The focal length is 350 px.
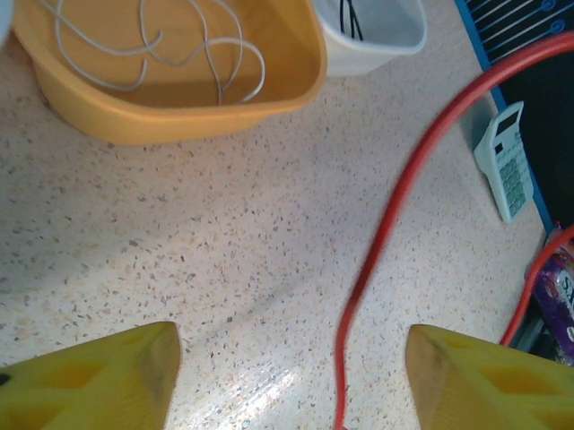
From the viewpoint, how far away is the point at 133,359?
70 millimetres

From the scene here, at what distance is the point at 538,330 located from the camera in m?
0.46

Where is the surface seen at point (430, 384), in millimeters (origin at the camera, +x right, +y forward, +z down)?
(32, 78, 38)

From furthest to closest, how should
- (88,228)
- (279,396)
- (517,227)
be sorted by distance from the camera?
(517,227)
(279,396)
(88,228)

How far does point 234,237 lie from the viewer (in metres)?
0.23

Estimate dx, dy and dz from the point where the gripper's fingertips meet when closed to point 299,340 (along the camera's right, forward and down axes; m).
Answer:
(0.007, 0.151, 0.054)

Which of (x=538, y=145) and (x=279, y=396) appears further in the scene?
(x=538, y=145)

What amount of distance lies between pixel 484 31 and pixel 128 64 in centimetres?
60.6

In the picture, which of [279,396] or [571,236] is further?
[571,236]

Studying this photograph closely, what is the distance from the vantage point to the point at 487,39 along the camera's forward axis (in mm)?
581

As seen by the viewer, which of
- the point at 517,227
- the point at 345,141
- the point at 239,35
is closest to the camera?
the point at 239,35

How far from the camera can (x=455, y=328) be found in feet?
1.16

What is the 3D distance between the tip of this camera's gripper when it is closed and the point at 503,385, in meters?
0.05

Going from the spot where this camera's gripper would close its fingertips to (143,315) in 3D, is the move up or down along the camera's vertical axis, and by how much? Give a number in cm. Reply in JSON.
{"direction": "down", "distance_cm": 2.1}

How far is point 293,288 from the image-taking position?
25.1 centimetres

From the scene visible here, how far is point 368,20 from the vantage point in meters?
0.35

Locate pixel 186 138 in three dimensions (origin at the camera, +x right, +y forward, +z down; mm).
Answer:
(-60, 209, -46)

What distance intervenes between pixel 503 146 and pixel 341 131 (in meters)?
0.28

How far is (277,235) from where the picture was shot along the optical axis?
0.829 ft

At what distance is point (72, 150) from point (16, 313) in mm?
86

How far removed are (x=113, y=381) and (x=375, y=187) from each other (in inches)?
11.62

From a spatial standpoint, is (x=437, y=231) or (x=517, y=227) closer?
(x=437, y=231)

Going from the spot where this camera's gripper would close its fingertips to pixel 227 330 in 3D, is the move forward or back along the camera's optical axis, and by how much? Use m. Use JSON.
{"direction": "forward", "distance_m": 0.123}

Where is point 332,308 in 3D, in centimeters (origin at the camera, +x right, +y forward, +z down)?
(3.5, 26.7, 7.2)

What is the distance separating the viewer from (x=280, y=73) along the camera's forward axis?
24.4 cm

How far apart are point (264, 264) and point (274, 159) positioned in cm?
8.1

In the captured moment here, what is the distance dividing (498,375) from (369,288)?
0.23 m
